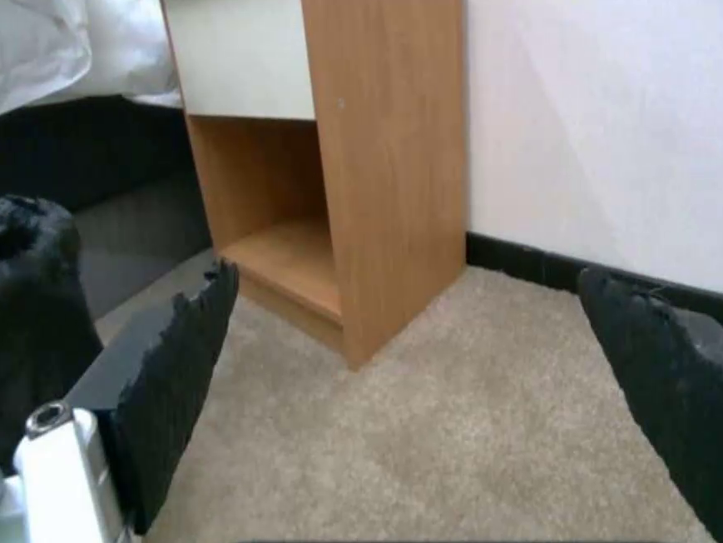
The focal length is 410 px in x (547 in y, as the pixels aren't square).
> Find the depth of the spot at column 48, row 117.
Roughly 67 cm.
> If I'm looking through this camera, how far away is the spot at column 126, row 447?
Roughly 7 cm.
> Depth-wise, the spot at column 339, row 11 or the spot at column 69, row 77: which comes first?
The spot at column 339, row 11.
